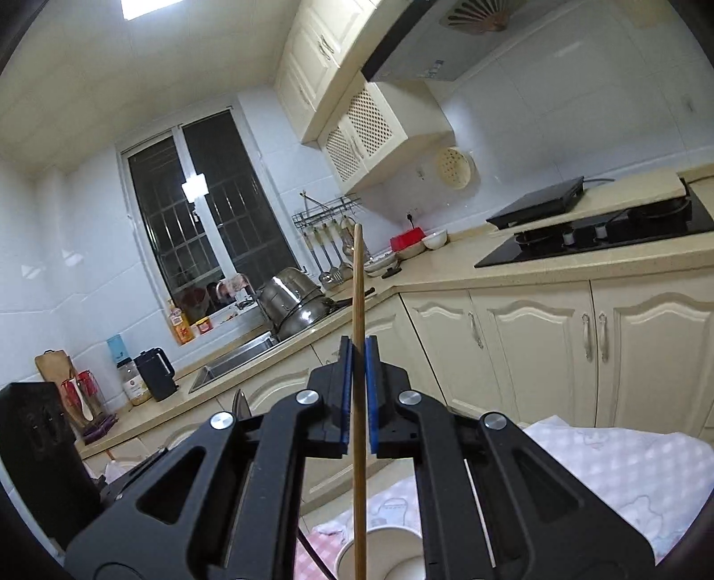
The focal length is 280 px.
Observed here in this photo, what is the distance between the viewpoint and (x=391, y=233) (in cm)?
185.6

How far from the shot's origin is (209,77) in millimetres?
1195

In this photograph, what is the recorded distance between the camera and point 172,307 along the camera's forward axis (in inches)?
51.58

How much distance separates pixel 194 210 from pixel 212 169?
28.9 cm

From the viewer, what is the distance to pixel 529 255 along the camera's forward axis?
65.1 cm

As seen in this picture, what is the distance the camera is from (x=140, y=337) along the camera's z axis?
1.14 metres

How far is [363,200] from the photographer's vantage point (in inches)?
70.48

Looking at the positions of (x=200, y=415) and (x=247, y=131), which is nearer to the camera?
(x=200, y=415)

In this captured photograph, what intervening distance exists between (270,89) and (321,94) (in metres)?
0.71

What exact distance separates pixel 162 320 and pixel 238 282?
545 millimetres

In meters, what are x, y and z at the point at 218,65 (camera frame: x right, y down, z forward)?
(-0.847, -1.255, 1.127)

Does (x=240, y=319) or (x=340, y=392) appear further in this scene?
(x=240, y=319)

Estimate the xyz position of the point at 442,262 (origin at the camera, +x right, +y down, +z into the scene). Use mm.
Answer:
(361, -55, 1167)

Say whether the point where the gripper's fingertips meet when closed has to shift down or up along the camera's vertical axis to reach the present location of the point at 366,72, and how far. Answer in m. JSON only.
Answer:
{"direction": "up", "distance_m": 0.751}

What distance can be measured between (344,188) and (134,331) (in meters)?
1.55

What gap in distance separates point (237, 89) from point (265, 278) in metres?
1.35

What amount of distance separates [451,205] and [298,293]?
931 millimetres

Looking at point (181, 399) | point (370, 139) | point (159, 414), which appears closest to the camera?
point (159, 414)

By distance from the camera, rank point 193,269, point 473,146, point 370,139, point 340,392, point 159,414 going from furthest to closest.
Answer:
point 193,269
point 370,139
point 473,146
point 159,414
point 340,392

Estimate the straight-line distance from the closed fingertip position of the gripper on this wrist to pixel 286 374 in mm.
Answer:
939

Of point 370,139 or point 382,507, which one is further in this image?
point 370,139

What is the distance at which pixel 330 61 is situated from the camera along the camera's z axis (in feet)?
3.21

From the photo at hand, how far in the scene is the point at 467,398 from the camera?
1.08 m

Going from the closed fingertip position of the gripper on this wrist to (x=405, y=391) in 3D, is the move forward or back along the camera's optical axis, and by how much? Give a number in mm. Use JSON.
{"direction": "back", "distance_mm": 43}

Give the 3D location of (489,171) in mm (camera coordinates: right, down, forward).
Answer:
(607, -479, 1121)

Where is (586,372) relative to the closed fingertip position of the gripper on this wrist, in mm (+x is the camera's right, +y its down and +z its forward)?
(594, 222, 376)

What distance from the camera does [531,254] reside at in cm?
65.1
